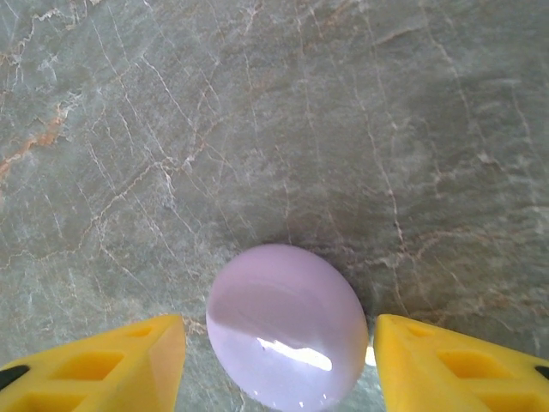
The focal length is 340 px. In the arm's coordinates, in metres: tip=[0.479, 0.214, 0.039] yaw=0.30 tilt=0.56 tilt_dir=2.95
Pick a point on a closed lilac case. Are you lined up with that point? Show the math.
Closed lilac case: pixel (287, 327)
Going straight down, the gripper lands at: (279, 329)
Gap right in the image ≈ 0.005 m
Gap up in the image ≈ 0.005 m
Image right, in the arm's axes = (cos(yaw), sin(yaw)) = (cos(0.30), sin(0.30)) = (0.955, 0.296)
Image up, in the arm's axes = (-sin(yaw), cos(yaw)) = (-0.296, 0.955)
Move = gap right × image right + gap up × image up = 0.005 × (0.955, 0.296) + 0.005 × (-0.296, 0.955) = (0.003, 0.006) m
Target = tip + move = (0.479, 0.214) + (0.003, 0.006) = (0.482, 0.220) m
Length of the move = √(0.003² + 0.006²) = 0.007 m
Lined up (within 0.02 m)? 0.007 < 0.02, so yes
